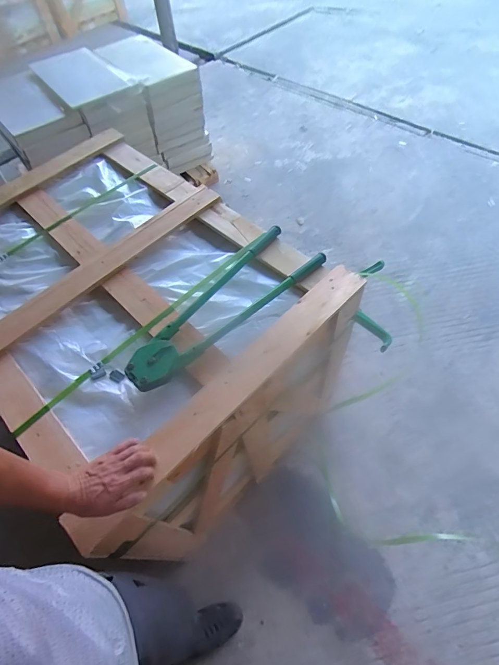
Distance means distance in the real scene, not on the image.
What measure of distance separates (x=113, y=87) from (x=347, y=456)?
2.24 m

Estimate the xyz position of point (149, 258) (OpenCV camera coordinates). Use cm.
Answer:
(-26.6, -19.6, 100.0)

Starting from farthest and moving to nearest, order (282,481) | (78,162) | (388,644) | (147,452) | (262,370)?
(282,481) > (78,162) > (388,644) > (262,370) > (147,452)

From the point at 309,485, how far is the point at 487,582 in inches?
24.45

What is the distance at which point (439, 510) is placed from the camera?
4.297ft

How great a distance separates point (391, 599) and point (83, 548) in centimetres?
99.3

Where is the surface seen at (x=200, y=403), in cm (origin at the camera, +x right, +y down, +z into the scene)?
(-9.5, 13.8, 73.1)

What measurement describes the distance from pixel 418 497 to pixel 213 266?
1090 millimetres

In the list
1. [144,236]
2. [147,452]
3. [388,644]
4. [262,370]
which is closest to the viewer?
[147,452]

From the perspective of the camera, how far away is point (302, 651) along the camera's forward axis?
1.14 m

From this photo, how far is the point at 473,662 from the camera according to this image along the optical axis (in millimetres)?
1098

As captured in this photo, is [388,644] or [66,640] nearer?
[66,640]

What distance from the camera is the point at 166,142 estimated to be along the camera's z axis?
216.1cm

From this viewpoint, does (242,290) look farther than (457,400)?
No

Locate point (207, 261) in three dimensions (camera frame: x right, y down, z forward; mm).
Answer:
(-108, -182, 969)

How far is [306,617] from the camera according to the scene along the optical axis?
1.17m

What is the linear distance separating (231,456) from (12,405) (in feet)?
1.70

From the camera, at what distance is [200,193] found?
1.06m

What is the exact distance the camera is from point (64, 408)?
31.12 inches

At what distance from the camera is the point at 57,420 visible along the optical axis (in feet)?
2.54

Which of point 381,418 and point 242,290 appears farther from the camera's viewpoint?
point 381,418

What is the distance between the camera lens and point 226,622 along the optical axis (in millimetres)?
1122

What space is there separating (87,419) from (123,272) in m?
0.38
